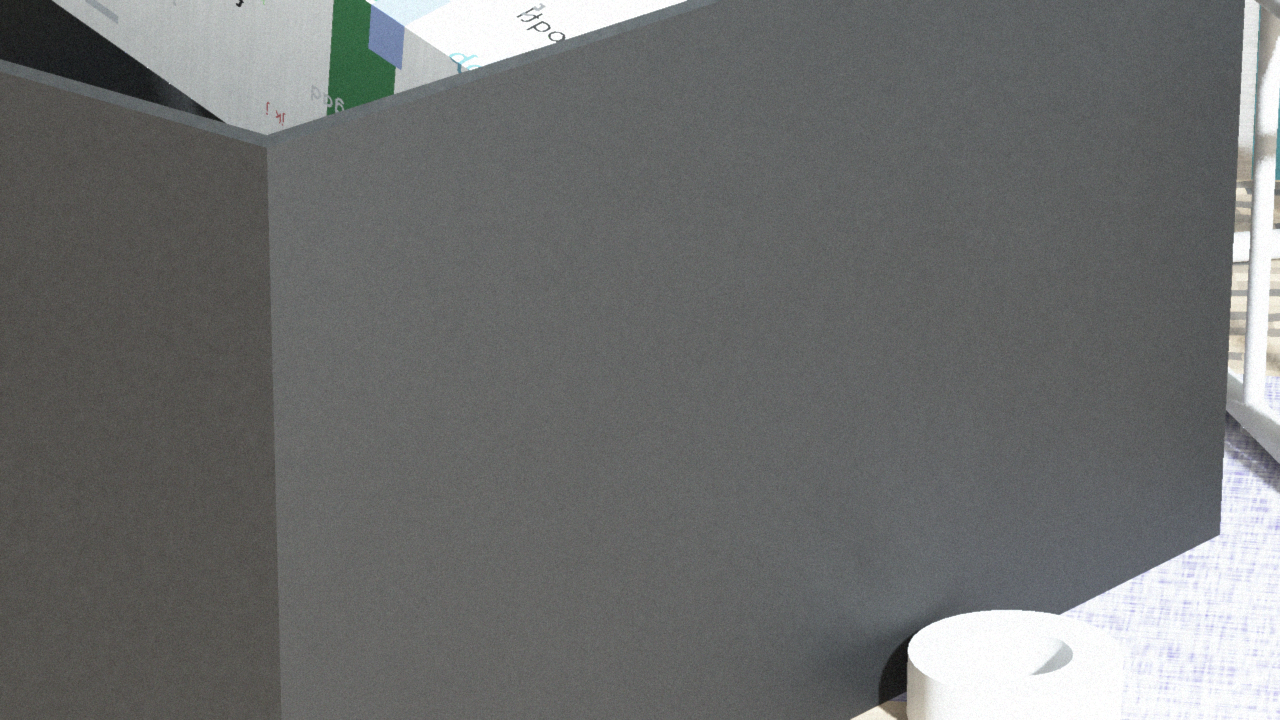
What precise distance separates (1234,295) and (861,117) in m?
0.421

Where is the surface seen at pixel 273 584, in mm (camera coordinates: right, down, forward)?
(-87, 53, 1166)

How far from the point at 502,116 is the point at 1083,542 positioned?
12.30 inches

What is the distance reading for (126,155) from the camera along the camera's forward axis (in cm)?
116.0

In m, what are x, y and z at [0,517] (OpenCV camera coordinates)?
(-0.161, 0.040, 1.229)

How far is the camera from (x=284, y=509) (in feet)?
3.806

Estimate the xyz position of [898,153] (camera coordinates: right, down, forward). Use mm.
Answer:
(69, -55, 1315)

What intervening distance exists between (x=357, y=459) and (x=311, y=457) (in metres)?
0.016

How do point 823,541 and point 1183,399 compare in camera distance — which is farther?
point 1183,399

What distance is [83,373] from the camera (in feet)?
3.911

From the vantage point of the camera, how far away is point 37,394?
1.206m

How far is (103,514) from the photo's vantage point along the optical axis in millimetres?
1201

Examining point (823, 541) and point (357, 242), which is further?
point (823, 541)

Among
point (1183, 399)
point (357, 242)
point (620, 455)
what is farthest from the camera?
point (1183, 399)

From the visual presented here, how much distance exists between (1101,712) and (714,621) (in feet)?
0.384

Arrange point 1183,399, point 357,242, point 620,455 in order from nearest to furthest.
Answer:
1. point 357,242
2. point 620,455
3. point 1183,399

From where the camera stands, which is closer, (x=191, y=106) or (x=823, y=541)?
(x=823, y=541)

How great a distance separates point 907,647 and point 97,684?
260 millimetres

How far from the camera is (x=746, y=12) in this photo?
4.103 ft

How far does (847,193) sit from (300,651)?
21.8 cm

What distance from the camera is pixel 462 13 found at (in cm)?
123.1

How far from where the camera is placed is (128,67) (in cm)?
150.1

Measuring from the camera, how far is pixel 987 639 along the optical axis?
1.370 meters
